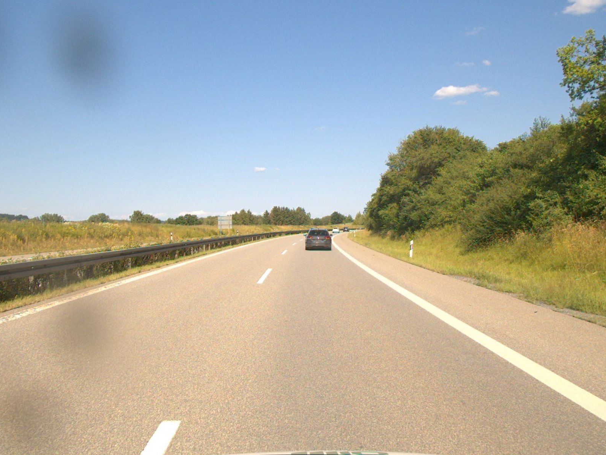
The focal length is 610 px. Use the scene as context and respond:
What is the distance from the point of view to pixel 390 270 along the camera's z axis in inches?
867

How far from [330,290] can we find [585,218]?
42.1 feet

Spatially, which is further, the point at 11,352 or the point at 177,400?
the point at 11,352

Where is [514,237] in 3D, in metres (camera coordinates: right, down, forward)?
(9.90, 0.47, 28.62)

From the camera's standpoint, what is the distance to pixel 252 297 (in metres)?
13.2

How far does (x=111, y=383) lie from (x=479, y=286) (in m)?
12.2

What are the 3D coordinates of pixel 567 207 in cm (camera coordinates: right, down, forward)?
(1077, -77, 2479)

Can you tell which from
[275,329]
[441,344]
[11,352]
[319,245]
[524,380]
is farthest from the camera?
[319,245]

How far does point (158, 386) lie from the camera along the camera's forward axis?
5.83 meters

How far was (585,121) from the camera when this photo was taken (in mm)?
20813

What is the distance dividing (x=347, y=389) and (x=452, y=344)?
280cm

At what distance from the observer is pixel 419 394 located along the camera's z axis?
572 cm

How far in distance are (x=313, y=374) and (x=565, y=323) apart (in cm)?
551

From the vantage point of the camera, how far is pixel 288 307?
11.7 meters

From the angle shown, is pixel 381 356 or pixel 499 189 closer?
pixel 381 356

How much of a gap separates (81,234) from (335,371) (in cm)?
6143

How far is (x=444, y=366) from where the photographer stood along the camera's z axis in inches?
268

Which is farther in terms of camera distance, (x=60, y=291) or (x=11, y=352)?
(x=60, y=291)

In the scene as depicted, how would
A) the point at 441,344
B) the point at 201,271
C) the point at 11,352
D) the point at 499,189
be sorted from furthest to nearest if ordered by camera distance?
the point at 499,189, the point at 201,271, the point at 441,344, the point at 11,352

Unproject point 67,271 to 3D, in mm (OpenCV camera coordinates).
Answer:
(-6023, 1073, 15690)

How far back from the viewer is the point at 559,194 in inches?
813

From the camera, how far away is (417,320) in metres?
10.2

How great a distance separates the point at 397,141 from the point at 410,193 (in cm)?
1123
